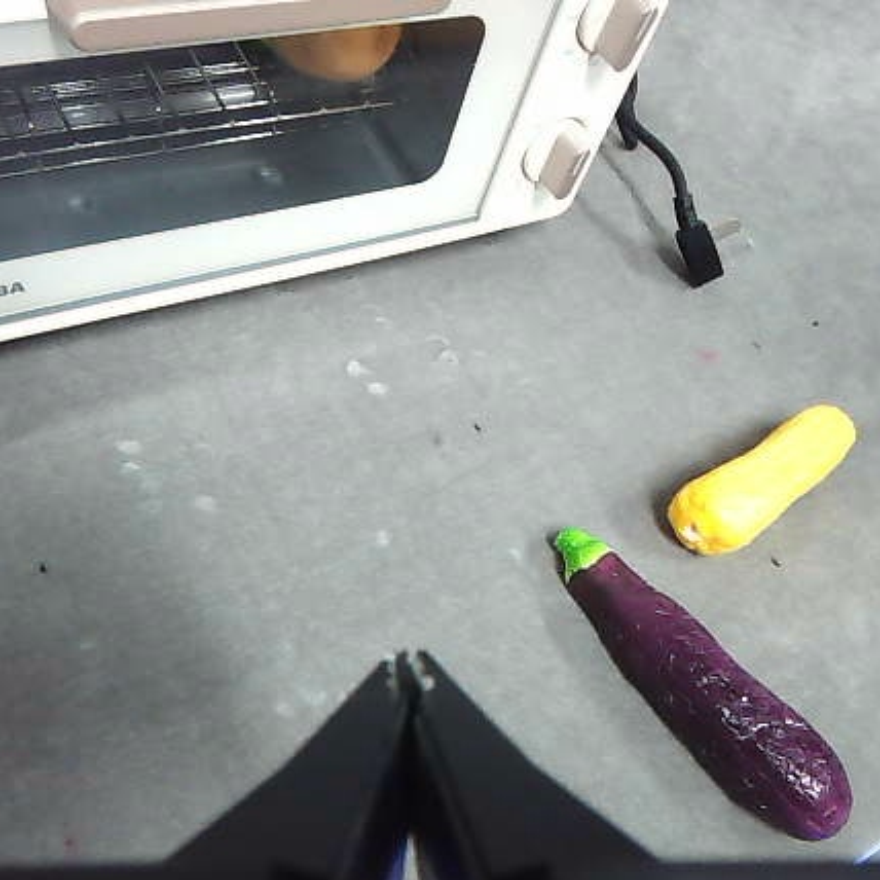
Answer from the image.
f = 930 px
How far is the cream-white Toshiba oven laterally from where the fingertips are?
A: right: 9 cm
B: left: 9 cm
B
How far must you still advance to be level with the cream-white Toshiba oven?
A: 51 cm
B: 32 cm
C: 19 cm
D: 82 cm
B
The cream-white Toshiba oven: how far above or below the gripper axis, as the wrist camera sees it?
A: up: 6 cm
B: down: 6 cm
A
